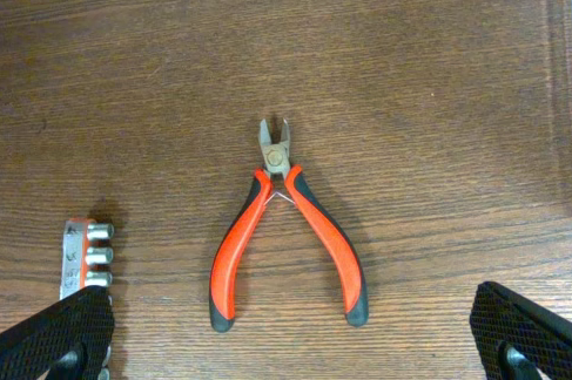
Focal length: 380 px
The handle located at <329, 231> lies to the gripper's right.
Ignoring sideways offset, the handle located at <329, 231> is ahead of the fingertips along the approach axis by 80 millimeters.
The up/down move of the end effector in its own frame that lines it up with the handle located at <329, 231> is 34 millimeters down.
